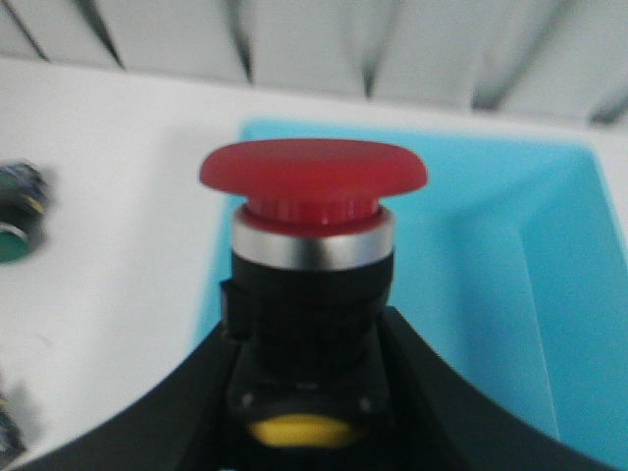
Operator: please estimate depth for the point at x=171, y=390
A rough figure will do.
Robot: Roughly 7 centimeters from the viewpoint.
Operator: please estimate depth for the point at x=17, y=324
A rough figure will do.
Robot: Roughly 35 centimeters from the viewpoint.
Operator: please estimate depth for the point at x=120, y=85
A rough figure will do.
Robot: Roughly 47 centimeters from the viewpoint.
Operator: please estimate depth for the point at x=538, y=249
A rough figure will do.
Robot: Roughly 37 centimeters from the viewpoint.
